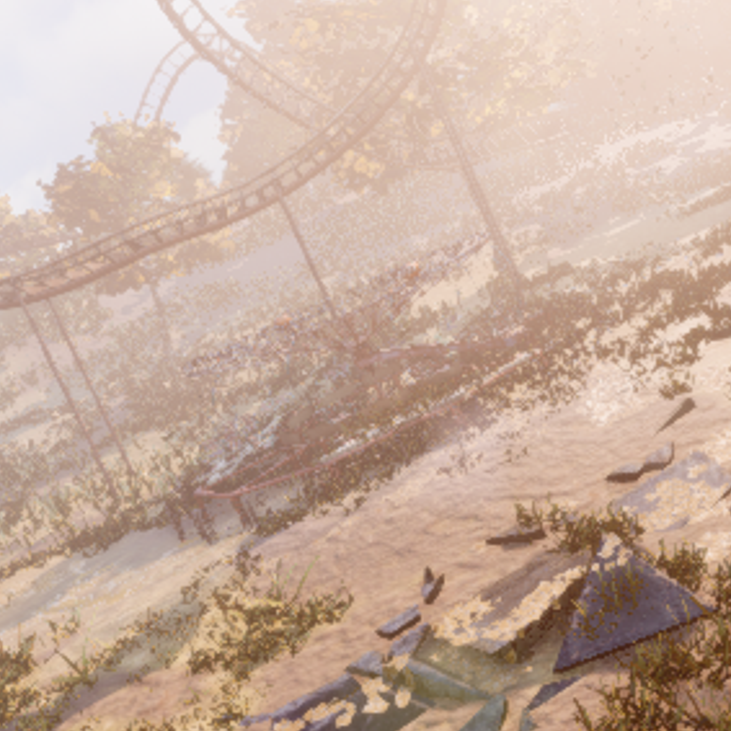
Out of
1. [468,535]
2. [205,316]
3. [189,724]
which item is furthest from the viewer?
[205,316]

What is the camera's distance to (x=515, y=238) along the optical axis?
50.3m

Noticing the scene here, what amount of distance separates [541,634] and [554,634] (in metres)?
0.25

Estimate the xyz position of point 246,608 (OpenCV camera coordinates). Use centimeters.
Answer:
(-194, 419, 1578)

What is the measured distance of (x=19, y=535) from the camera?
35.1m

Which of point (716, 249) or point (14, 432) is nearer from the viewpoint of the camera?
point (716, 249)

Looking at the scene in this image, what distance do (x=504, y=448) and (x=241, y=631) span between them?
5859 mm

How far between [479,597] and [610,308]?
651 inches

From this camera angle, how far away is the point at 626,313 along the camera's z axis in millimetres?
23487

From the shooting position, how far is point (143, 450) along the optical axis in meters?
44.2

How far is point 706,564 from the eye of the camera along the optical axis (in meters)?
9.13

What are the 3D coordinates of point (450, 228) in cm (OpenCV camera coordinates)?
(688, -1080, 6315)

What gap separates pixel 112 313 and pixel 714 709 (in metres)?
75.5

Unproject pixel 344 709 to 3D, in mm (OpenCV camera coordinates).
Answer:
(-135, 3987, 10469)

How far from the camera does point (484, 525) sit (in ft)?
46.7

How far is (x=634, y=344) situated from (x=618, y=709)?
1329cm

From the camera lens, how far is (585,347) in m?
21.4

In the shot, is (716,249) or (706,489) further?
(716,249)

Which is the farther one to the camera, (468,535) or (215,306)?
(215,306)

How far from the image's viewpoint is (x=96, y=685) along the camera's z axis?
15454mm

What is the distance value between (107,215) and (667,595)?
51.3m

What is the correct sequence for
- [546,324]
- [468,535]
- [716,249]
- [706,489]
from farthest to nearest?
1. [546,324]
2. [716,249]
3. [468,535]
4. [706,489]

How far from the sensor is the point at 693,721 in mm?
7328
